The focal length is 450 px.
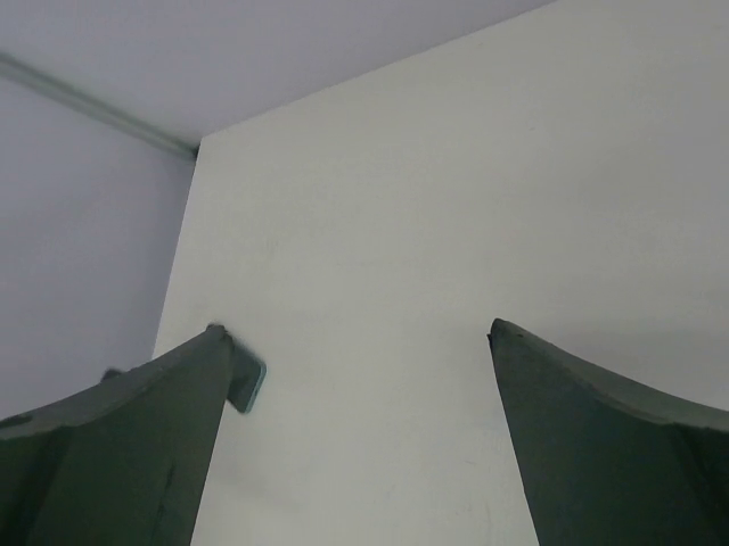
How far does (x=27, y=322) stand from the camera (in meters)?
0.683

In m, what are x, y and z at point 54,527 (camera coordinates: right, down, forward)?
(-0.047, 0.038, 0.067)

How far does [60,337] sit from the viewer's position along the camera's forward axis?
717 millimetres

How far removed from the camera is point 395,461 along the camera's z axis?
1.355ft

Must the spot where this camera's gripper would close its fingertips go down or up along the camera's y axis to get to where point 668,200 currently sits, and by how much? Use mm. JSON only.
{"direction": "up", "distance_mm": 75}

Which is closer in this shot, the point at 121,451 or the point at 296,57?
the point at 121,451

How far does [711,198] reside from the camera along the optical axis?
0.305 m

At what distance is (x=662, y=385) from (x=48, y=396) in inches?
32.39

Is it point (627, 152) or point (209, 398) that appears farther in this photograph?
point (627, 152)

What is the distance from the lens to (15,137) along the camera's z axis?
67.5 cm

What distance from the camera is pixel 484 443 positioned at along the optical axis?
14.36 inches

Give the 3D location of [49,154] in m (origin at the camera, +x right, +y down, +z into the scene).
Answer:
(-0.510, -0.202, 0.709)

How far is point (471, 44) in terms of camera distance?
0.472 m

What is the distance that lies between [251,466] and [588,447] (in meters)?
0.523

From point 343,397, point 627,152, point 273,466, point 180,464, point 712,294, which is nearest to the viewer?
point 180,464

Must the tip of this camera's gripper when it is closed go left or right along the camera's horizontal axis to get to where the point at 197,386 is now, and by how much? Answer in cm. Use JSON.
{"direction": "left", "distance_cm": 4.3}

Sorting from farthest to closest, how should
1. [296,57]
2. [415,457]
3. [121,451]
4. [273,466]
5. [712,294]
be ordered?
[296,57] > [273,466] > [415,457] > [712,294] > [121,451]

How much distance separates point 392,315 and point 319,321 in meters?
0.105

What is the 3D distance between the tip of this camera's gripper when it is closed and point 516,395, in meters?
0.052

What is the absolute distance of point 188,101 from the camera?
2.317ft

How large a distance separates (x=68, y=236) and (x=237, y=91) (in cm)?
37.2

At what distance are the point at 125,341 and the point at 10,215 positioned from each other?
0.267m

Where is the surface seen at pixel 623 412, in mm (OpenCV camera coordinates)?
(43, 22, 74)

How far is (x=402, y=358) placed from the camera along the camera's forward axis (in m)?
0.434

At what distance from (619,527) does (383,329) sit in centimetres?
38.1

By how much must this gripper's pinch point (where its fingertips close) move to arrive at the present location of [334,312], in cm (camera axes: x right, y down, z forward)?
(-3.4, 2.0, 35.7)
